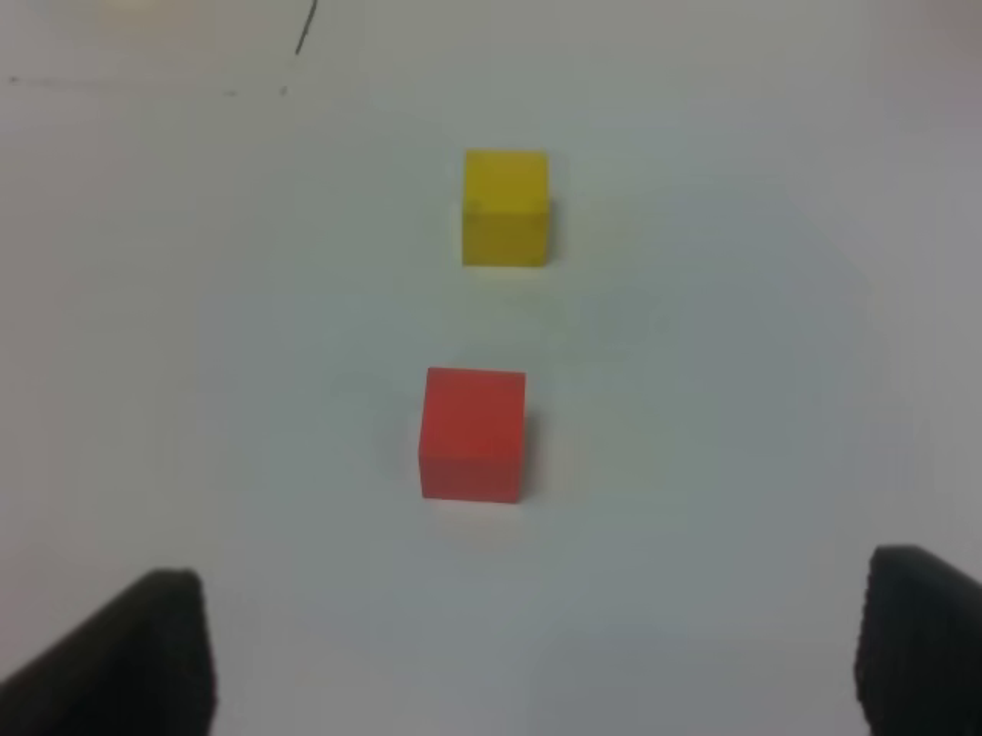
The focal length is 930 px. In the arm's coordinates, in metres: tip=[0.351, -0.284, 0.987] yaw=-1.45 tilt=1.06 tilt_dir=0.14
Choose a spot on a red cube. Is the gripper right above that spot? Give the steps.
Red cube: pixel (474, 434)
Spot straight below the gripper: below the picture
Offset right in the picture ≈ -0.007 m
Offset up in the picture ≈ 0.152 m
Picture right, in the arm's axes = (cos(yaw), sin(yaw)) = (cos(-1.45), sin(-1.45)) = (0.121, -0.993)
Picture up, in the arm's axes = (-sin(yaw), cos(yaw)) = (0.993, 0.121)
Move = offset right · picture right + offset up · picture up = -0.007 · (0.121, -0.993) + 0.152 · (0.993, 0.121) = (0.150, 0.025) m
Goal = tip + move = (0.351, -0.284) + (0.150, 0.025) = (0.501, -0.259) m
Length of the move = √(0.150² + 0.025²) = 0.152 m
Lined up (within 0.02 m)? 0.152 ≥ 0.02, so no
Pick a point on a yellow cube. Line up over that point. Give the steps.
Yellow cube: pixel (505, 207)
Spot straight below the gripper: below the picture
Offset right in the picture ≈ 0.009 m
Offset up in the picture ≈ 0.272 m
Picture right, in the arm's axes = (cos(yaw), sin(yaw)) = (cos(-1.45), sin(-1.45)) = (0.121, -0.993)
Picture up, in the arm's axes = (-sin(yaw), cos(yaw)) = (0.993, 0.121)
Move = offset right · picture right + offset up · picture up = 0.009 · (0.121, -0.993) + 0.272 · (0.993, 0.121) = (0.271, 0.024) m
Goal = tip + move = (0.351, -0.284) + (0.271, 0.024) = (0.622, -0.260) m
Length of the move = √(0.271² + 0.024²) = 0.272 m
Lined up before the move (within 0.02 m)? 0.272 ≥ 0.02, so no
